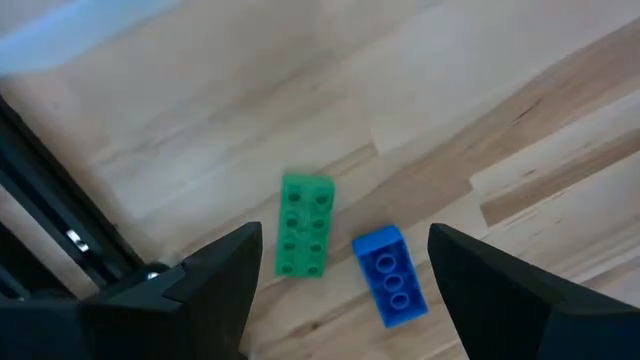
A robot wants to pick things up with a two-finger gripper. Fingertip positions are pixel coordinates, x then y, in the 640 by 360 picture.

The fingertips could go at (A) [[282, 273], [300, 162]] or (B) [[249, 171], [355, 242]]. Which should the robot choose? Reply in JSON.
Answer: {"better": "A", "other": "blocked"}

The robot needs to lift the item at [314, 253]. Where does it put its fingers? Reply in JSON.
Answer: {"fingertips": [[261, 219], [343, 225]]}

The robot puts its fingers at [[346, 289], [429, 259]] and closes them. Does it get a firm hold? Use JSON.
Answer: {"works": true}

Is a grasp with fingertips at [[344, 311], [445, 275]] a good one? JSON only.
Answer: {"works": true}

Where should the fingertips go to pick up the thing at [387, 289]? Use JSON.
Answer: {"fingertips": [[350, 283], [422, 256]]}

